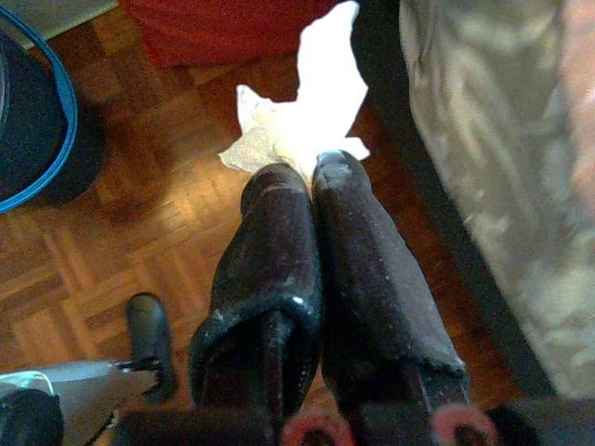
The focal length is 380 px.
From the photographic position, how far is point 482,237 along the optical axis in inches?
16.20

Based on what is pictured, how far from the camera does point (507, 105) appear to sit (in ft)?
0.948

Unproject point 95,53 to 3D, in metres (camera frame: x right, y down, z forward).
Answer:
(-0.368, -0.307, 0.697)

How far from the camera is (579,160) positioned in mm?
238

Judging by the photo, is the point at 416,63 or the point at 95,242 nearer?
the point at 416,63

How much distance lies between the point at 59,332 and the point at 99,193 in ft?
0.849

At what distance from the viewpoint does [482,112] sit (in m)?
0.316

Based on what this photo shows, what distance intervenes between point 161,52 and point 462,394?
688 mm

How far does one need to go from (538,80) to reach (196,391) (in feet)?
0.957

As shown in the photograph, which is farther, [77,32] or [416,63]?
[77,32]

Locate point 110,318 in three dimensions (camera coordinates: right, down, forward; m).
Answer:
(-0.327, 0.179, 0.670)

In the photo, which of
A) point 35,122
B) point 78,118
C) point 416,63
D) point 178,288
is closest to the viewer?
point 416,63

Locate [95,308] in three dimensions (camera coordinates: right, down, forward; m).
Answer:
(-0.355, 0.163, 0.672)

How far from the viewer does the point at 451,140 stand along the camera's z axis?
0.364 meters

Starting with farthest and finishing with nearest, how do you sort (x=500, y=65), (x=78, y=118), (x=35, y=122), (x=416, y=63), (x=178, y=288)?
(x=178, y=288), (x=78, y=118), (x=35, y=122), (x=416, y=63), (x=500, y=65)

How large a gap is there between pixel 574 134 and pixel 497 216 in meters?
0.142

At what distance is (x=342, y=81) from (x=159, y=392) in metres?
0.682

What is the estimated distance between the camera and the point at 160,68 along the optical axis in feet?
2.254

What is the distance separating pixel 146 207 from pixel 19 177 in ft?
0.737

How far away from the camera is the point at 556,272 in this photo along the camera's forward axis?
330 millimetres

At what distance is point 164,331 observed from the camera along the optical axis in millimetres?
664

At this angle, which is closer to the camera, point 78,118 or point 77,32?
point 78,118

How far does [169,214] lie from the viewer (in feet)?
2.222
